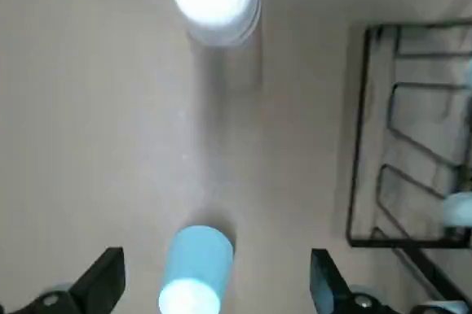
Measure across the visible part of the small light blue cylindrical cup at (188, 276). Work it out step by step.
True span ≈ 6.4 cm
Endpoints: (163, 271), (227, 284)
Span in the image = √((227 - 163)² + (284 - 271)²) = 65 px
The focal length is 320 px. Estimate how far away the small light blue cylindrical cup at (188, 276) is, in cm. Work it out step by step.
Depth = focal length × true span / span in the image = 320 × 6.4 / 65 = 31.5 cm
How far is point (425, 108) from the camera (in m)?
0.314
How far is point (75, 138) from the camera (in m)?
0.332
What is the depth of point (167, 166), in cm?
33.8
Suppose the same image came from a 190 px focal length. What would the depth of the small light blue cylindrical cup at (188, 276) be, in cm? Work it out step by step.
Depth = focal length × true span / span in the image = 190 × 6.4 / 65 = 18.7 cm
